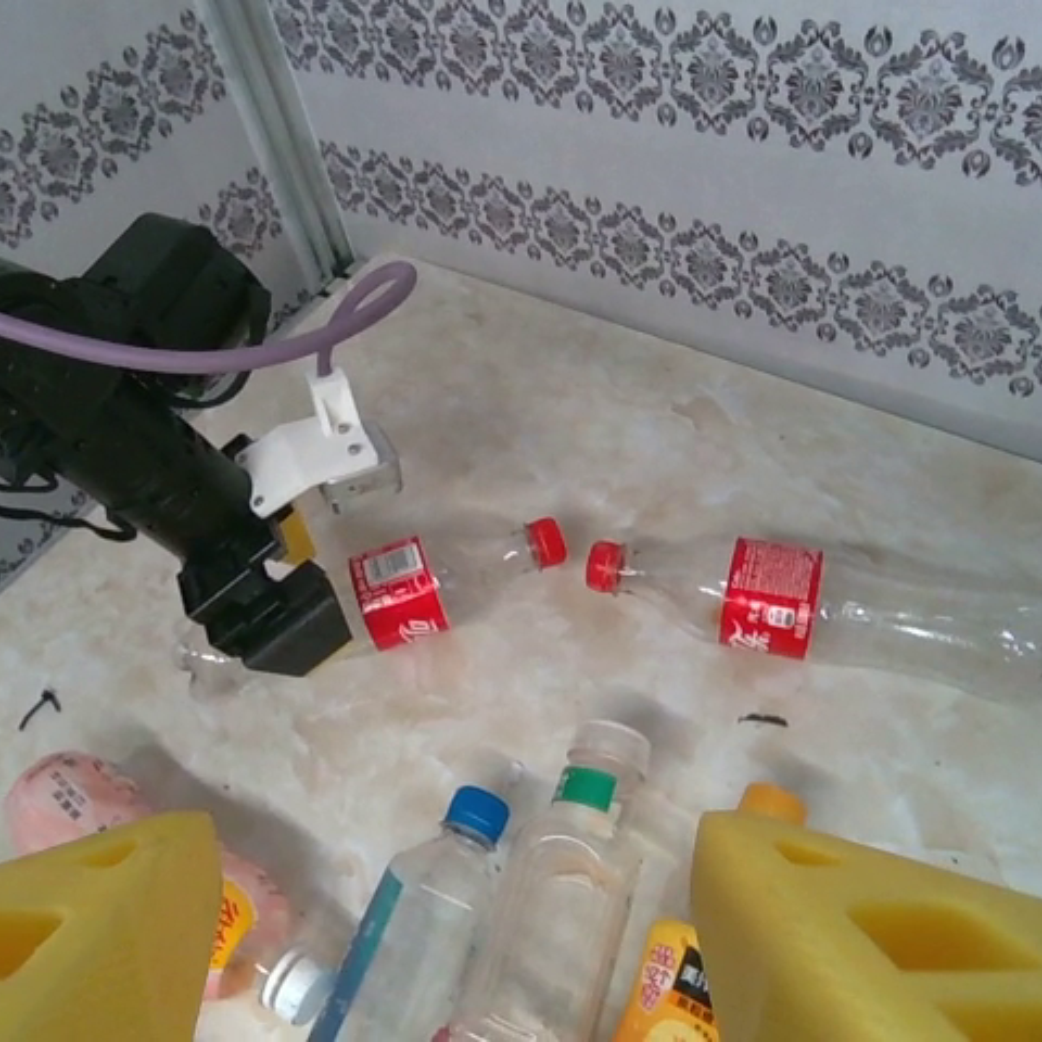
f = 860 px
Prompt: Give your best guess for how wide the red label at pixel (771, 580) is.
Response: 4.5 cm

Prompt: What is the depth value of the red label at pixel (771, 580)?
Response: 44.8 cm

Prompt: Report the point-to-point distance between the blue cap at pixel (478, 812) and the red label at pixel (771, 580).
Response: 19.4 cm

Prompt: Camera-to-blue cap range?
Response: 42.7 cm

